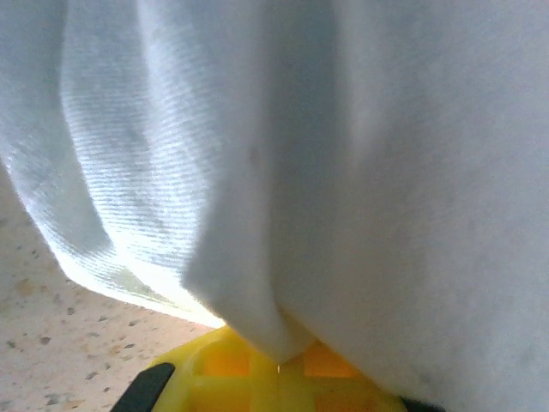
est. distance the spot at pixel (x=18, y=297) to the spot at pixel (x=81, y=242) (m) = 0.021
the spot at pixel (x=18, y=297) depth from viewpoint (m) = 0.077
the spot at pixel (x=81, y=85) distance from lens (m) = 0.067
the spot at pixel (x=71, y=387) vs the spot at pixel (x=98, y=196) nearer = spot at pixel (x=98, y=196)
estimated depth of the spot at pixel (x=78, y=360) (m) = 0.090
